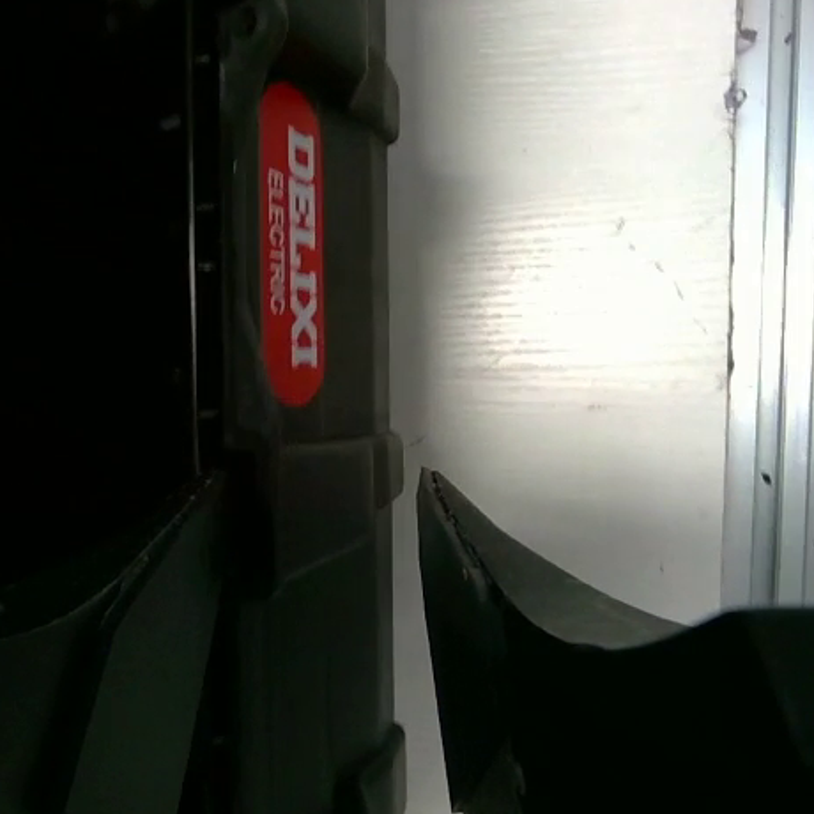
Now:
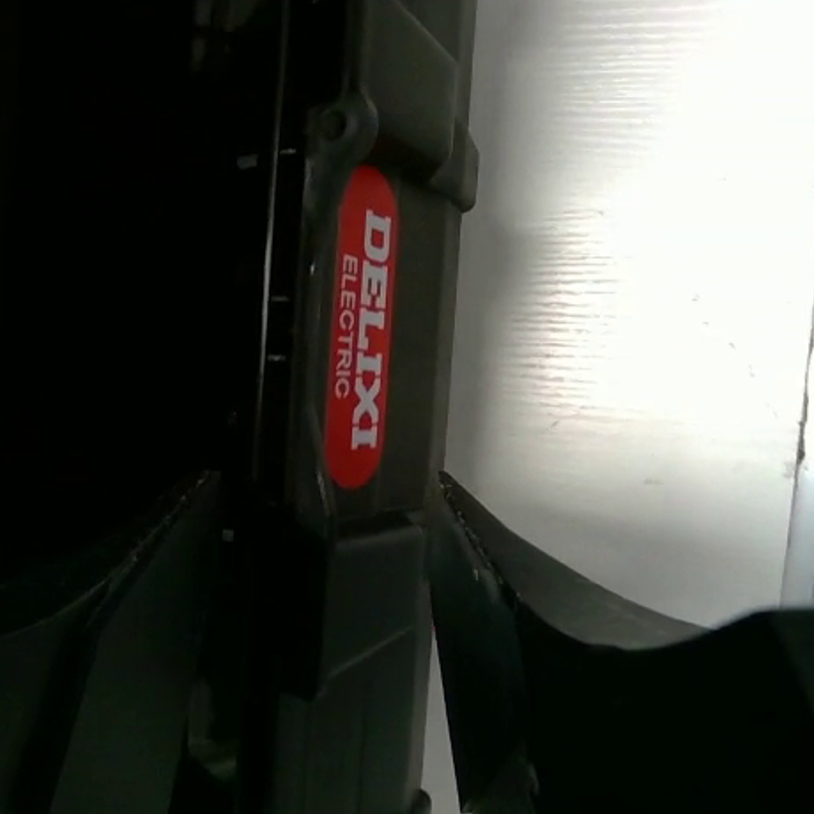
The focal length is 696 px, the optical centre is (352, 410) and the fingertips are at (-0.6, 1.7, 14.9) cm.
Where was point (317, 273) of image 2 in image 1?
[240, 174]
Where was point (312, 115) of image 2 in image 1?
[223, 19]
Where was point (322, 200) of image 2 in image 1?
[240, 101]
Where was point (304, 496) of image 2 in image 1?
[244, 397]
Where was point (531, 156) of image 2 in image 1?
[451, 100]
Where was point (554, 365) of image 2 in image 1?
[492, 303]
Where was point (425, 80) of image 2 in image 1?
out of view
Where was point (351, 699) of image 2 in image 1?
[316, 615]
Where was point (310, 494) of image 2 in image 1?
[251, 396]
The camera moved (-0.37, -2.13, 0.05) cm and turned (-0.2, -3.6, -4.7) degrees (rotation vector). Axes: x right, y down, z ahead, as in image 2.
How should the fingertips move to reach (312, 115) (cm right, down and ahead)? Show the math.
Match in image 1: (223, 19)
Lens distortion: small
Without the rotation = (223, 19) rotated by (0.2, 3.6, 4.7) degrees = (300, 12)
Shift in y = 12 − 115 = -103 px
Pixels from centre = 12 − 410 = -398 px
Depth = (focal length × move down − pixels from centre × move ahead) ÷ shift = (696 × (-2.13) − (-398) × 0.05) ÷ (-103) = (-1482.48 − (-19.9)) ÷ (-103) = -1462.58 ÷ (-103) = 14.2 cm
Right of the camera = (x − centre x) × depth ÷ focal length = (312 − 352) × 14.2 ÷ 696 = -0.8 cm
Down from the camera = (y − centre y) × depth ÷ focal length = (115 − 410) × 14.2 ÷ 696 = -6.0 cm
From the fingertips = (right, down, depth) − fingertips = (-0.8, -6.0, 14.2) − (-0.6, 1.7, 14.9) = (-0.2, -7.7, -0.7) cm
Between the fingers? no
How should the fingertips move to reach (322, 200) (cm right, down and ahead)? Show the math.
Match in image 1: (240, 101)
Lens distortion: small
Without the rotation = (240, 101) rotated by (0.2, 3.6, 4.7) degrees = (310, 94)
Shift in y = 94 − 200 = -106 px
Pixels from centre = 94 − 410 = -316 px
Depth = (focal length × move down − pixels from centre × move ahead) ÷ shift = (696 × (-2.13) − (-316) × 0.05) ÷ (-106) = (-1482.48 − (-15.8)) ÷ (-106) = -1466.68 ÷ (-106) = 13.8 cm
Right of the camera = (x − centre x) × depth ÷ focal length = (322 − 352) × 13.8 ÷ 696 = -0.6 cm
Down from the camera = (y − centre y) × depth ÷ focal length = (200 − 410) × 13.8 ÷ 696 = -4.2 cm
From the fingertips = (right, down, depth) − fingertips = (-0.6, -4.2, 13.8) − (-0.6, 1.7, 14.9) = (0.0, -5.9, -1.1) cm
Between the fingers? no
